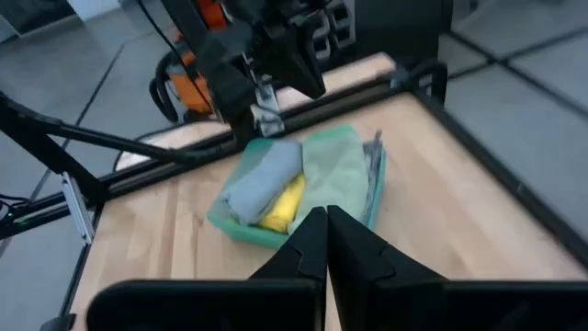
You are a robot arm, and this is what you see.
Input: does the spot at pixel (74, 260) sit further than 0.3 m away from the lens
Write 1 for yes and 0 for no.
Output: 1
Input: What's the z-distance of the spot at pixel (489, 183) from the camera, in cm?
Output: 45 cm
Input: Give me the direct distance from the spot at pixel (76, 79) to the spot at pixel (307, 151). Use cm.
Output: 453 cm
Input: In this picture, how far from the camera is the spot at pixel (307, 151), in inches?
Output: 18 in
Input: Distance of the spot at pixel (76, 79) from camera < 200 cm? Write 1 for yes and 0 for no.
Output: 0
